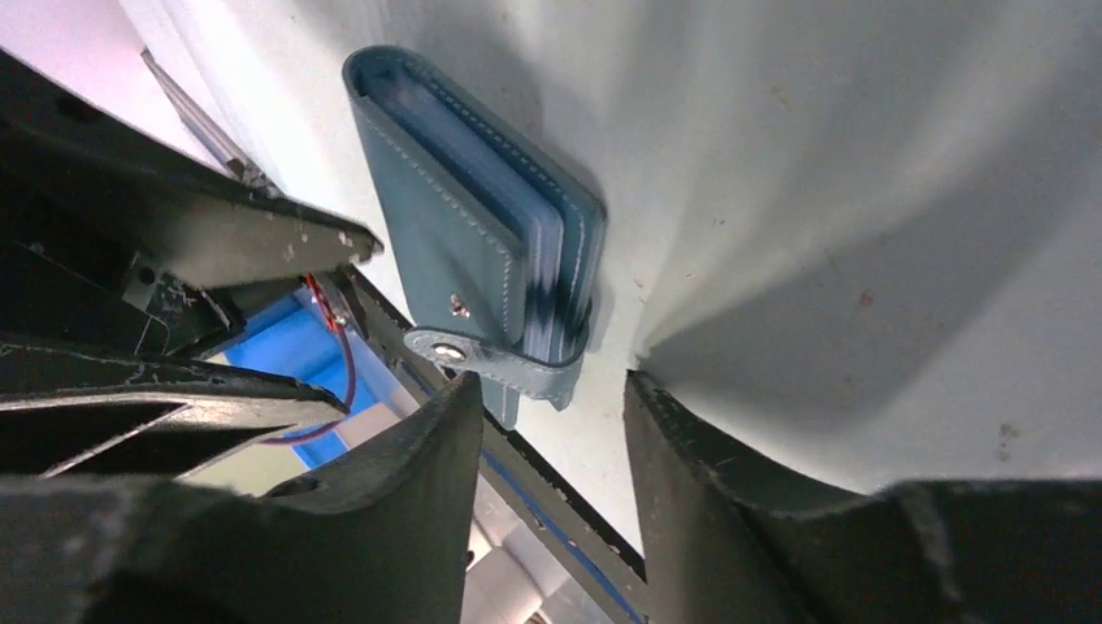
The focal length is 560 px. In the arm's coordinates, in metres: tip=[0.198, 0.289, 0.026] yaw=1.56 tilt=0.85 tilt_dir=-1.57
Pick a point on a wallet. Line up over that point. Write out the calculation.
Wallet: pixel (495, 221)
Where the gripper would land: (553, 378)
Offset right in the picture ≈ -0.014 m
Offset up in the picture ≈ 0.049 m
Picture right, in the arm's axes = (cos(yaw), sin(yaw)) = (cos(1.56), sin(1.56)) = (0.011, 1.000)
Picture up, in the arm's axes = (-sin(yaw), cos(yaw)) = (-1.000, 0.011)
Move = offset right × picture right + offset up × picture up = -0.014 × (0.011, 1.000) + 0.049 × (-1.000, 0.011) = (-0.049, -0.013) m
Target = tip + move = (0.198, 0.289) + (-0.049, -0.013) = (0.149, 0.276) m
Distance to move = √((-0.049)² + (-0.013)²) = 0.051 m
Already lined up (within 0.02 m)? 0.051 ≥ 0.02, so no
